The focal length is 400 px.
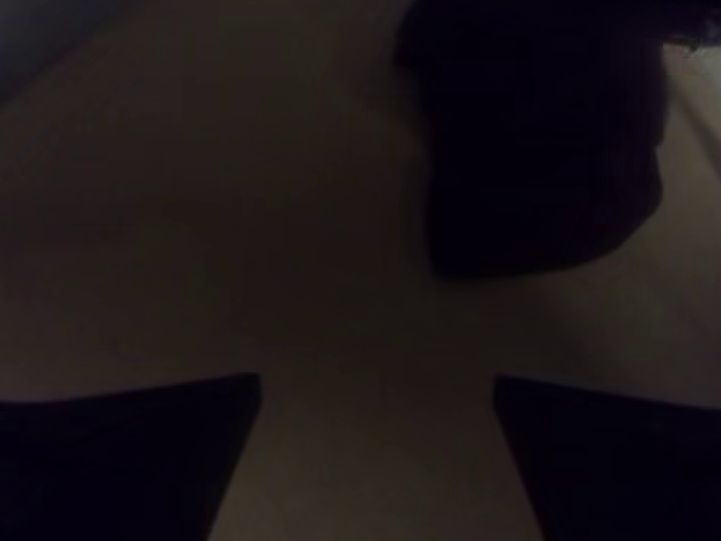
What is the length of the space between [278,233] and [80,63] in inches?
10.50

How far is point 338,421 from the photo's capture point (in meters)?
0.206

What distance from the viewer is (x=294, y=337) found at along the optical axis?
0.217 metres

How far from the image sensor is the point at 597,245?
0.820 feet

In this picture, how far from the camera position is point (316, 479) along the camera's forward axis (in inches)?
7.63

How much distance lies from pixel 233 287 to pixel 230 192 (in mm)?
61

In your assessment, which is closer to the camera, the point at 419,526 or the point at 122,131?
the point at 419,526

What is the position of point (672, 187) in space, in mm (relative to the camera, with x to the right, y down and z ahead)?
(309, -87, 302)

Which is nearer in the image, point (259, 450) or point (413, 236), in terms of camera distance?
point (259, 450)

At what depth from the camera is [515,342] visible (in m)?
0.232

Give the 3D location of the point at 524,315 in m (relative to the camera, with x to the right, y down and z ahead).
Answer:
(0.104, 0.028, 0.238)

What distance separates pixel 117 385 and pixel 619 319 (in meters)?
0.337

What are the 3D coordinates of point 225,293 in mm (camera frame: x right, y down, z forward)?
(-77, 13, 219)

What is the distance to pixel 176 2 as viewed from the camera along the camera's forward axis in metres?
0.292

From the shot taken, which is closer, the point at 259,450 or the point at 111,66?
the point at 259,450

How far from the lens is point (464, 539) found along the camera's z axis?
190 mm

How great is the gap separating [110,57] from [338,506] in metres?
0.386

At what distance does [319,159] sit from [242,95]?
82mm

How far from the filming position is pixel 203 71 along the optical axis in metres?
0.267

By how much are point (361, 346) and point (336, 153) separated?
4.97 inches

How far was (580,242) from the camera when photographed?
24.5 cm
